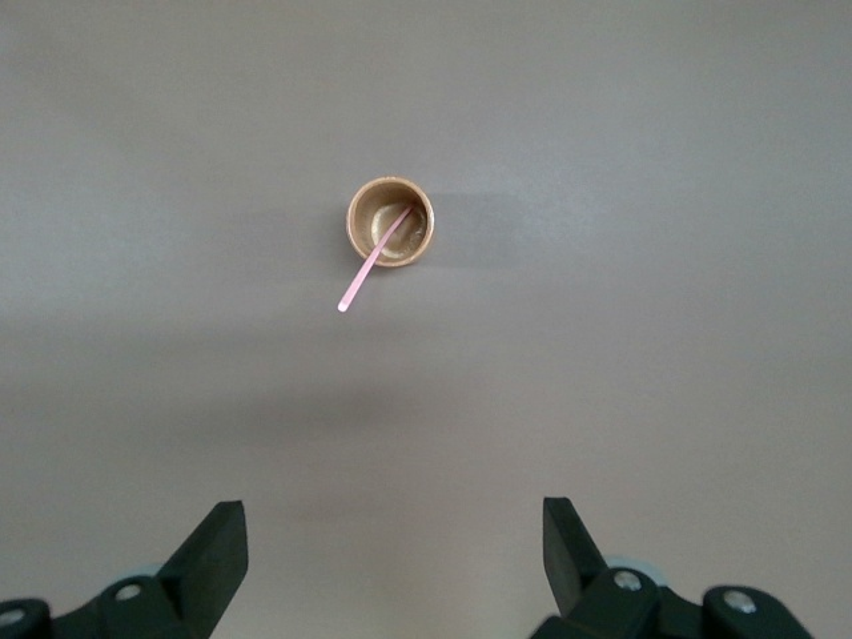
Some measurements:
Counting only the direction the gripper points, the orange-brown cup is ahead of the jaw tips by 37.4 cm.
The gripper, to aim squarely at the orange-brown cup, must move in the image up.
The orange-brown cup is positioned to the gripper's left.
